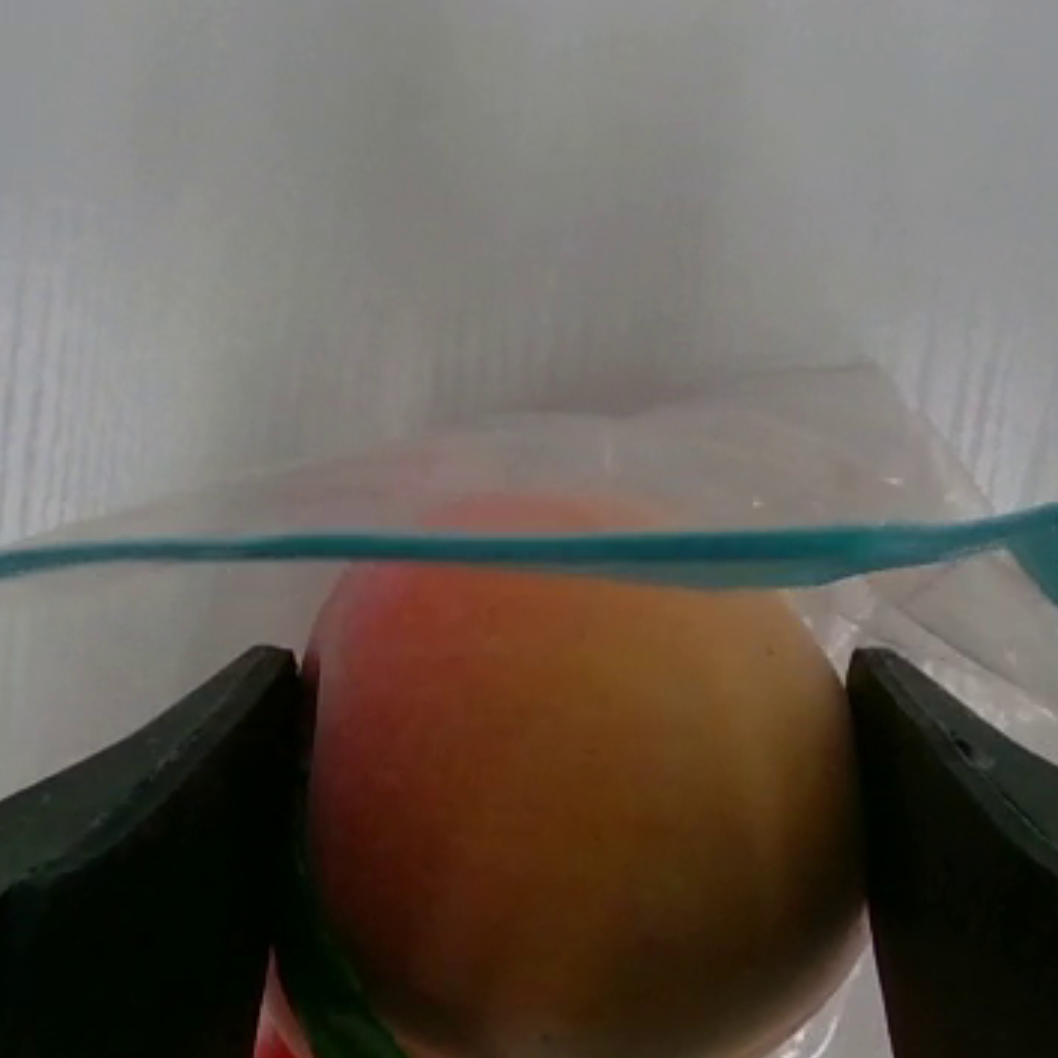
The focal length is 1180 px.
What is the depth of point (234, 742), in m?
0.110
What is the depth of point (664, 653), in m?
0.119
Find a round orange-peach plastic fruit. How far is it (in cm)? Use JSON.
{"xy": [587, 838], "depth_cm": 11.0}
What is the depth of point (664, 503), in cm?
20.4
